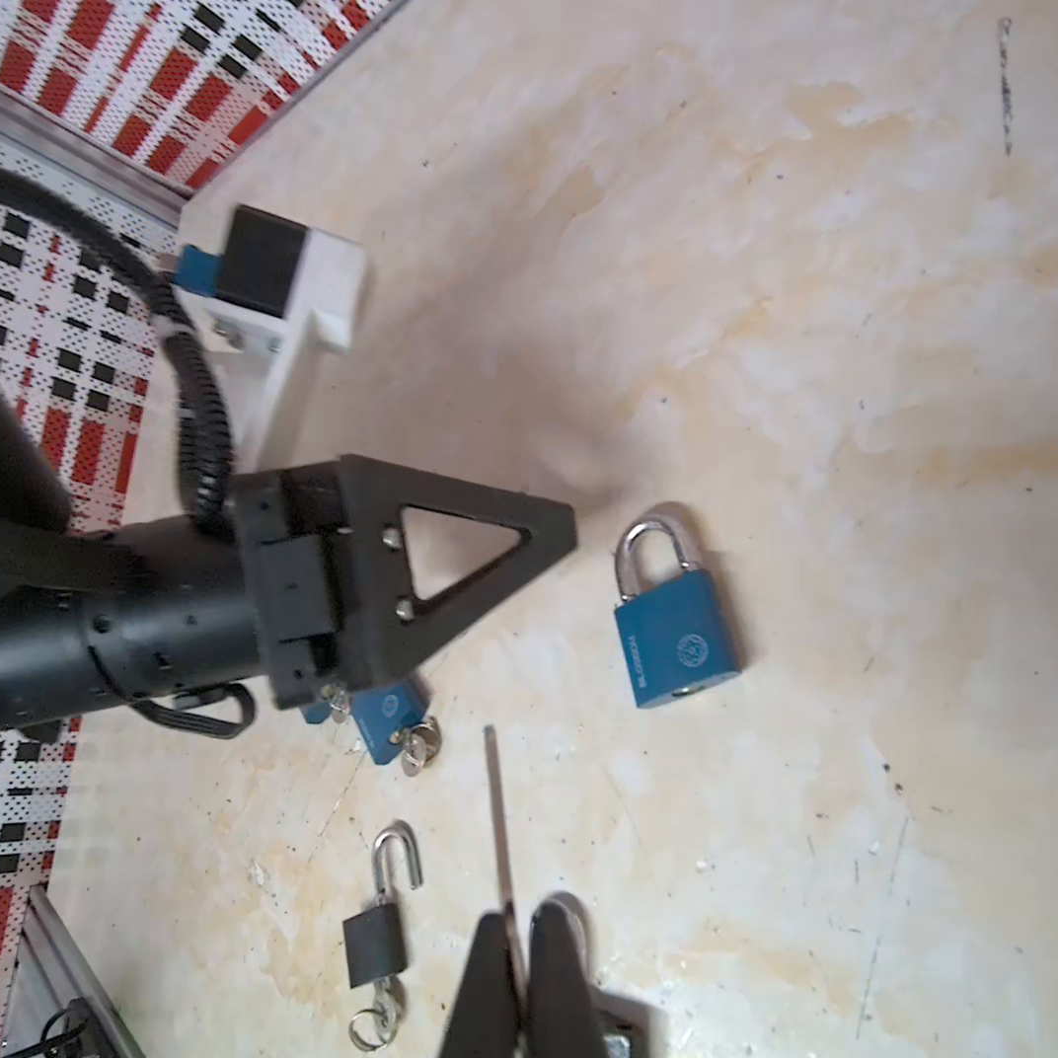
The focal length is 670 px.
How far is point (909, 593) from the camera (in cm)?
18.7
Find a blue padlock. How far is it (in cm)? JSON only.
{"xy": [678, 643], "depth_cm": 21.9}
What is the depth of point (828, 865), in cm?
19.0
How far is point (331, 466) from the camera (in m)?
0.204
